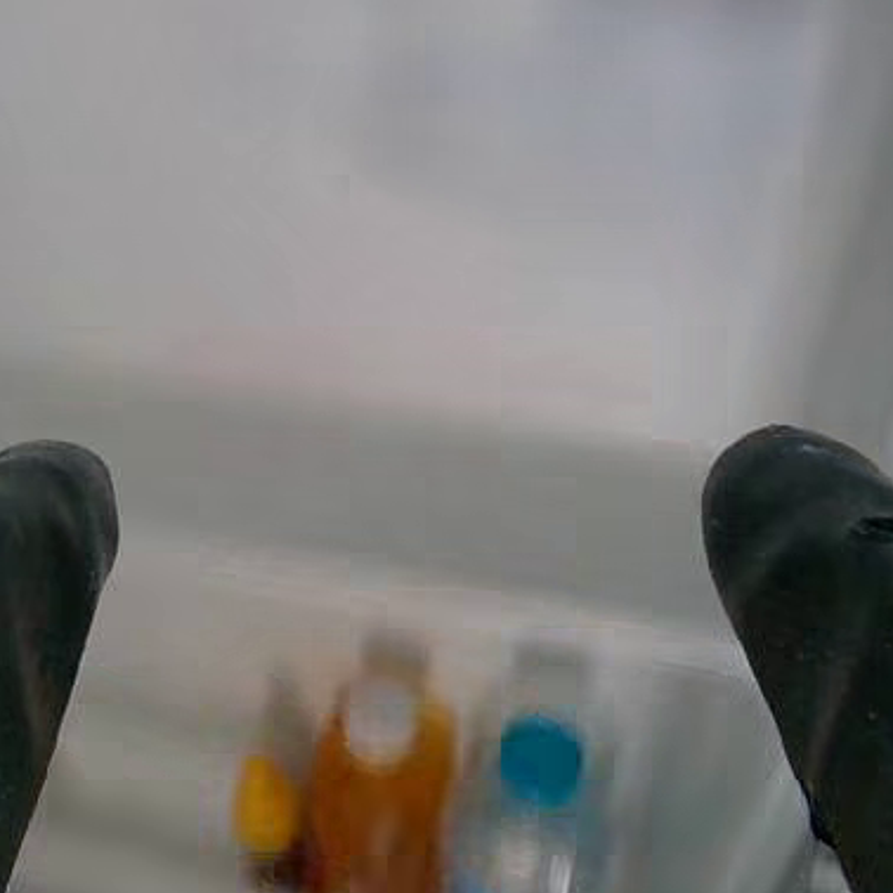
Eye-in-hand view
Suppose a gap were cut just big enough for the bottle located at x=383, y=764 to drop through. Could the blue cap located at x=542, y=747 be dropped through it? yes
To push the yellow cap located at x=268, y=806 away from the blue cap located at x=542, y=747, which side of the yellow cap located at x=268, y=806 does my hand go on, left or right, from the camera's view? right
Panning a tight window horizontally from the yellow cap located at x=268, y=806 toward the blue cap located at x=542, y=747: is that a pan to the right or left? right
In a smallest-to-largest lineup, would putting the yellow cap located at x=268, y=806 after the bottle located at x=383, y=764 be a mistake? yes
